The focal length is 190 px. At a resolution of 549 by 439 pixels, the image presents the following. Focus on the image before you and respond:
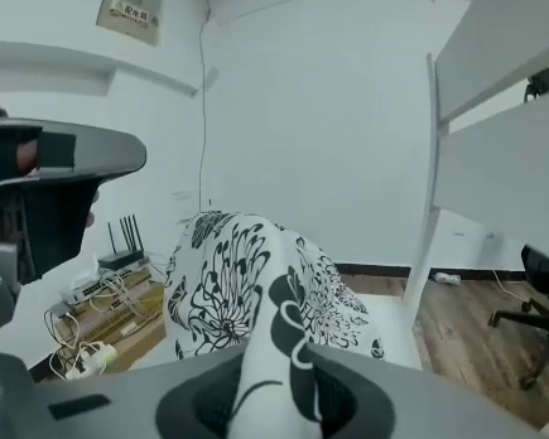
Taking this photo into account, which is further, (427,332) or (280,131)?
(280,131)

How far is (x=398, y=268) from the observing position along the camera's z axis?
113.2cm

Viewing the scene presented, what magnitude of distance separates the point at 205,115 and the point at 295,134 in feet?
2.463

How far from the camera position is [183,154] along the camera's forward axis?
126.4 centimetres

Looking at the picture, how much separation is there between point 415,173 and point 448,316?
86.0 cm

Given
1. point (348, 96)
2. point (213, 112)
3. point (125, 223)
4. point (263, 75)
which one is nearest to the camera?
point (125, 223)

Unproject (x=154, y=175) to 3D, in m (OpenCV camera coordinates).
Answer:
(-0.718, -0.280, 1.064)

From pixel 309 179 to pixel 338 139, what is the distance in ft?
1.033

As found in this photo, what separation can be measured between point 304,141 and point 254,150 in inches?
14.29

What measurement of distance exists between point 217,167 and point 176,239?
64.6 centimetres

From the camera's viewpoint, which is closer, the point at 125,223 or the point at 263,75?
the point at 125,223

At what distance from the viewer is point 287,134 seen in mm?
1257

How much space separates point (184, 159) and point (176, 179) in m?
0.169

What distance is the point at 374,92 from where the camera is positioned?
1008mm

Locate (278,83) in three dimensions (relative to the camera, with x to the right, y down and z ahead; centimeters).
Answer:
(2.0, -92.8, 120.4)

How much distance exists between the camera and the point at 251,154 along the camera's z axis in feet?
4.503

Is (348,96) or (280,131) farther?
(280,131)

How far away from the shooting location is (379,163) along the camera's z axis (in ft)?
3.558

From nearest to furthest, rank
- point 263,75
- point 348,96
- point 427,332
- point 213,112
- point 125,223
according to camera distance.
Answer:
point 427,332
point 125,223
point 348,96
point 263,75
point 213,112

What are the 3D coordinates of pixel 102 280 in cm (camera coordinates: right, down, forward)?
(-74.3, 23.3, 63.8)

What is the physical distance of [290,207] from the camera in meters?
1.350

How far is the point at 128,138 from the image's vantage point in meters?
0.111

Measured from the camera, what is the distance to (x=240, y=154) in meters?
1.405
